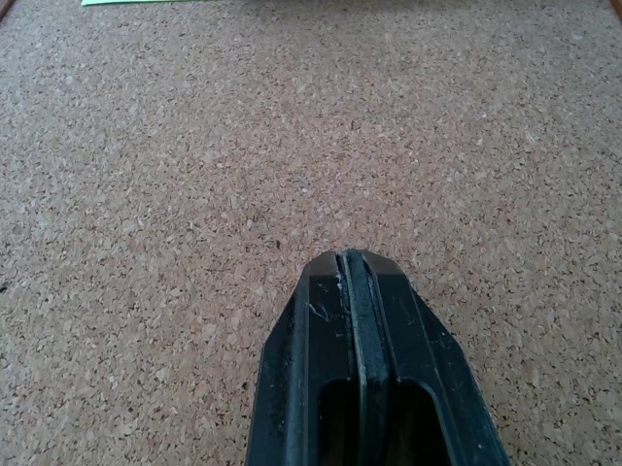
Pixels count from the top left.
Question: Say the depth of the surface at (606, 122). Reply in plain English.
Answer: That's 128 mm.

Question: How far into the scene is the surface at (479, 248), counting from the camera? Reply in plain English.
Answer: That's 110 mm.

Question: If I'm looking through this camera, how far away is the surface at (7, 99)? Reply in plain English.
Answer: About 147 mm from the camera.

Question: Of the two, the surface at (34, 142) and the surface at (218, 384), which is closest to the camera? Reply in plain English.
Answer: Looks like the surface at (218, 384).

